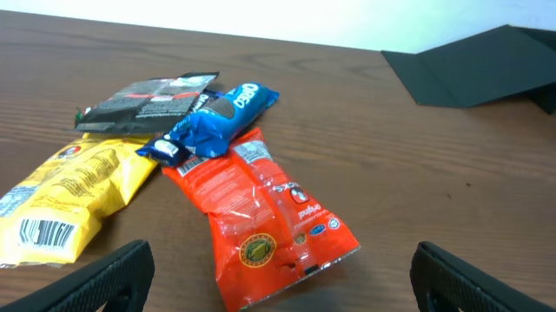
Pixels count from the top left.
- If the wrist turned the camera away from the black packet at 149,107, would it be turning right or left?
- right
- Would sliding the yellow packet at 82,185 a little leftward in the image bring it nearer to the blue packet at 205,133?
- no
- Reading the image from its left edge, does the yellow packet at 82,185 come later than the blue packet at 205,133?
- no
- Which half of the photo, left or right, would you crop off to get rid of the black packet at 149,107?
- left
